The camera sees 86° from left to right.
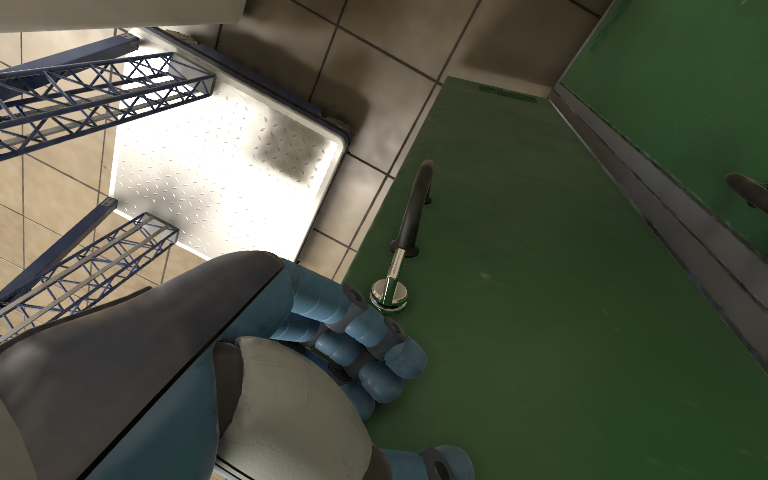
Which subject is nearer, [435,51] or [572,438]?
[572,438]

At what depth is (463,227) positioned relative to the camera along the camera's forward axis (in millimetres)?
331

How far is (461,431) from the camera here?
171 mm

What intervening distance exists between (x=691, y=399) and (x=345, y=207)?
1199 mm

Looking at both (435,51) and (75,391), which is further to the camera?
(435,51)

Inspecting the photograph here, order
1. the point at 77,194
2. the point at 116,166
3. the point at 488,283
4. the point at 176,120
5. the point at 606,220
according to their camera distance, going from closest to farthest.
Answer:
the point at 488,283 < the point at 606,220 < the point at 176,120 < the point at 116,166 < the point at 77,194

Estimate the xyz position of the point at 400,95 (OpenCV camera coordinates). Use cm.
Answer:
(4.6, -40.5, 115.8)

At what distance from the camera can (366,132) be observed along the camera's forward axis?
1.227 m

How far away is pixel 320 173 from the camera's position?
3.680ft

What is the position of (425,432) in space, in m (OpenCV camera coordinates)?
(0.017, 0.078, 0.167)

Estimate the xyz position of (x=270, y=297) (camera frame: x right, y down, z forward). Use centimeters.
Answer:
(-2.8, 1.4, 10.0)

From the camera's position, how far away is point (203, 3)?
0.920 meters

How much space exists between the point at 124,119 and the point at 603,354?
90.6 cm

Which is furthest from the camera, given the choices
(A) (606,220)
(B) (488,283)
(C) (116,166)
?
(C) (116,166)

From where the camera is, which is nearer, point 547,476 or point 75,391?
point 75,391

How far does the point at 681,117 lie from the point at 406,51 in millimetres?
791

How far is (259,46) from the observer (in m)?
1.171

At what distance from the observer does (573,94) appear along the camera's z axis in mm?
862

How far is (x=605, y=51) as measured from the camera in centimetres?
79.9

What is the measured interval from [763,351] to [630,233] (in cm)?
15.2

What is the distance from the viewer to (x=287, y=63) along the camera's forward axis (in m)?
1.178

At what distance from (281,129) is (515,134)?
0.663 meters

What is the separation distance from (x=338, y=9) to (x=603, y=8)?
64.9 cm
